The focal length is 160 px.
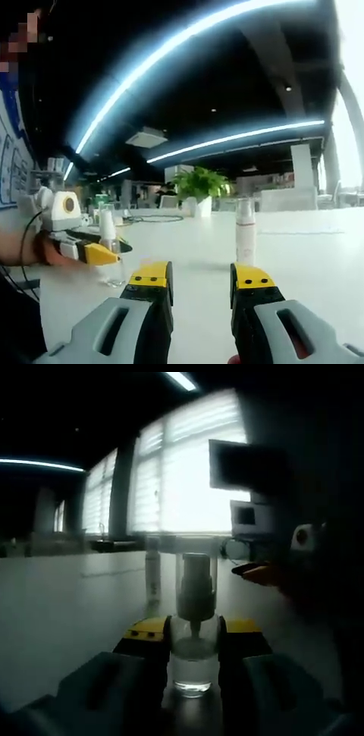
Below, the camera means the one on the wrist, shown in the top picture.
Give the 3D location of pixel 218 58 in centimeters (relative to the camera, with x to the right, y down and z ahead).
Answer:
(43.9, -177.4, 176.3)

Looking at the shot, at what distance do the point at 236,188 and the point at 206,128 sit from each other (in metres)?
2.284

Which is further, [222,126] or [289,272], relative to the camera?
[222,126]

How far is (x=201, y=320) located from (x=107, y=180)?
6.190m

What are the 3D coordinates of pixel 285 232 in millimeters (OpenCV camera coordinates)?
(315, 160, 404)

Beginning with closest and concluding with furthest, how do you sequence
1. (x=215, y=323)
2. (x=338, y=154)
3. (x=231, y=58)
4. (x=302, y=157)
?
(x=215, y=323) < (x=231, y=58) < (x=338, y=154) < (x=302, y=157)

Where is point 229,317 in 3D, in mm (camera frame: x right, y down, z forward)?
(41, 138, 115)

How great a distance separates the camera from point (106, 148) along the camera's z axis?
178.46 inches

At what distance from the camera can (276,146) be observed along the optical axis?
4.163m

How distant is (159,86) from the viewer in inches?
94.88

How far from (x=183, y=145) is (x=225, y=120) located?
1.530 metres

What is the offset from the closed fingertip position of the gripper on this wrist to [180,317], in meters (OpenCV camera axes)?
(-0.040, 0.081, 0.002)

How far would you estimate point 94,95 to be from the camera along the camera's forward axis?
2.364 meters

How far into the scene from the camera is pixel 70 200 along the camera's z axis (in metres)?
0.237

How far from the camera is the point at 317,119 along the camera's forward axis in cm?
254.7

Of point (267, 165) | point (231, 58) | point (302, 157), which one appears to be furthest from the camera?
point (267, 165)

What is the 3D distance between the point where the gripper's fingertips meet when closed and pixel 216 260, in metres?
0.190

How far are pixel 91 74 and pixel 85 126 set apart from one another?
1.673 m

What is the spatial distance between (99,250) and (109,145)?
15.779 feet

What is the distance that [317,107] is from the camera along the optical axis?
2.200 meters

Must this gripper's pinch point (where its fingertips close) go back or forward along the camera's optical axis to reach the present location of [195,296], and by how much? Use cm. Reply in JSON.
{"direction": "forward", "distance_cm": 4.3}

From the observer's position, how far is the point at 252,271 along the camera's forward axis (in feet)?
0.266

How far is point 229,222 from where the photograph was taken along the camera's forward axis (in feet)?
2.428

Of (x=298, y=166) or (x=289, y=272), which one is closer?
(x=289, y=272)

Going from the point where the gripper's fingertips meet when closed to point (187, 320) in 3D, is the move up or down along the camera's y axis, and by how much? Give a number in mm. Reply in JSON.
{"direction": "down", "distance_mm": 79}

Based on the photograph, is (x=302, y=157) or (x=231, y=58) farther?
(x=302, y=157)

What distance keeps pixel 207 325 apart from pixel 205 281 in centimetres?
9.9
